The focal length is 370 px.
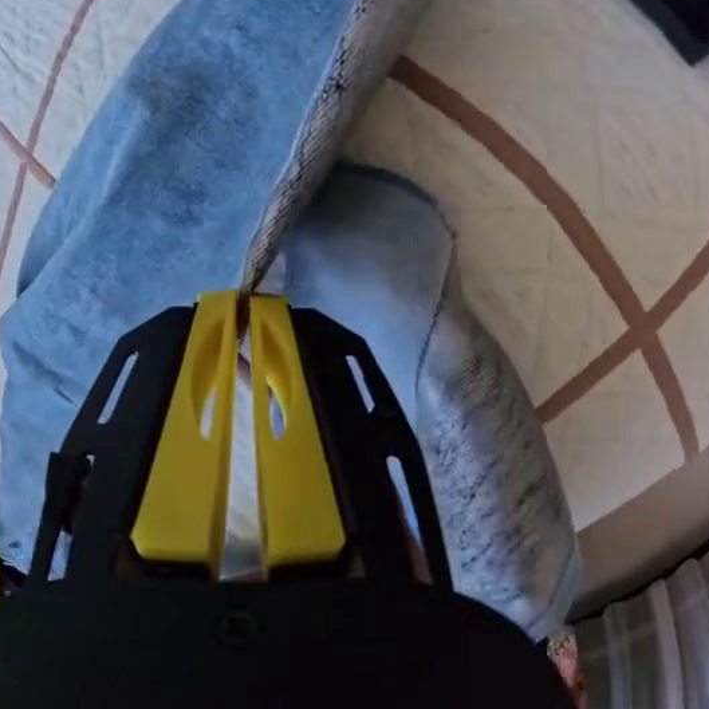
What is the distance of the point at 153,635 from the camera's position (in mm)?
38

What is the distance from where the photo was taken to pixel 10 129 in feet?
0.710

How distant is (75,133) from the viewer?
213 mm

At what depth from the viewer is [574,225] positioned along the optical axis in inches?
7.50

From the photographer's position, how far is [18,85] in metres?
0.198

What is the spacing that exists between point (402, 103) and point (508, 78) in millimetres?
63

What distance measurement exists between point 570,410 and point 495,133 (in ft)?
0.560

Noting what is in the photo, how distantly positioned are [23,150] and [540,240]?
0.426m

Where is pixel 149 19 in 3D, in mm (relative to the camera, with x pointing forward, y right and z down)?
(173, -125, -242)

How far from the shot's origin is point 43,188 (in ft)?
0.772

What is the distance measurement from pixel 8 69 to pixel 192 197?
0.990 feet

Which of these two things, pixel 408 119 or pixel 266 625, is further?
pixel 408 119

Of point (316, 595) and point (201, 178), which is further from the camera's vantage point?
point (201, 178)

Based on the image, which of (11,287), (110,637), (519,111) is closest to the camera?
(110,637)

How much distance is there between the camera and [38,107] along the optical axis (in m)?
0.206

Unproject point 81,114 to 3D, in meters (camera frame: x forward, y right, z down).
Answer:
(0.206, -0.204, -0.197)

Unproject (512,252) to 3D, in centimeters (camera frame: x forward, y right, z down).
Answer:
(20.4, 9.2, -5.5)

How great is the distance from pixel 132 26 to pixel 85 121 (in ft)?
0.283

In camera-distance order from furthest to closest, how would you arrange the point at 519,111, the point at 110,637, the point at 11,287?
the point at 11,287, the point at 519,111, the point at 110,637

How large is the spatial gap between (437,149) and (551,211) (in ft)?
0.232

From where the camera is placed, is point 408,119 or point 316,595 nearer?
point 316,595

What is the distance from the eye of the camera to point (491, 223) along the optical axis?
7.89 inches

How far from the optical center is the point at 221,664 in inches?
1.52
